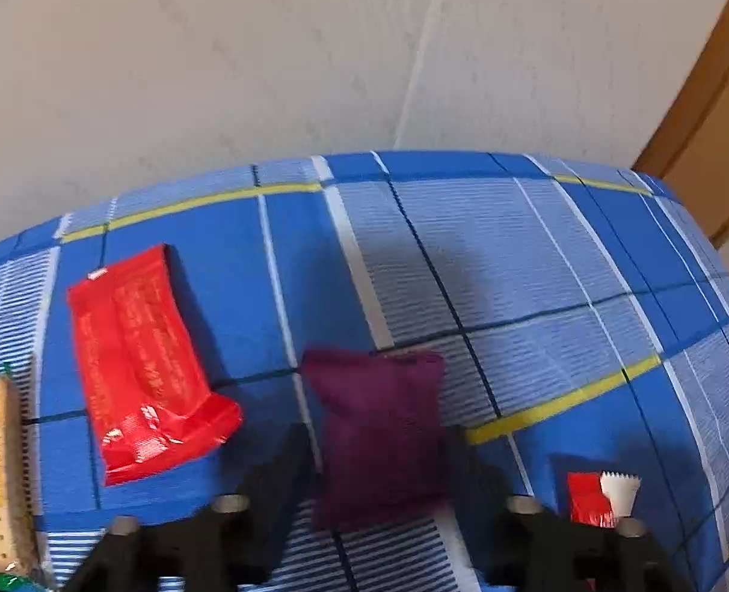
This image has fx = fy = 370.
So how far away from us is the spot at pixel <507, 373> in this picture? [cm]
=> Around 16 centimetres.
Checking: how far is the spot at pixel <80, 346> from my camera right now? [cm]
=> About 13 centimetres from the camera.
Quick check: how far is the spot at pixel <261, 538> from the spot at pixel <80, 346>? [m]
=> ~0.12 metres
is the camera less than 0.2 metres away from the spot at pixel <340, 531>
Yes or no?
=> Yes
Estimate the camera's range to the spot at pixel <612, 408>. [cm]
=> Around 16 centimetres.
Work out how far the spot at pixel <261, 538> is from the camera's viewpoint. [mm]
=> Somewhere near 64 millimetres.
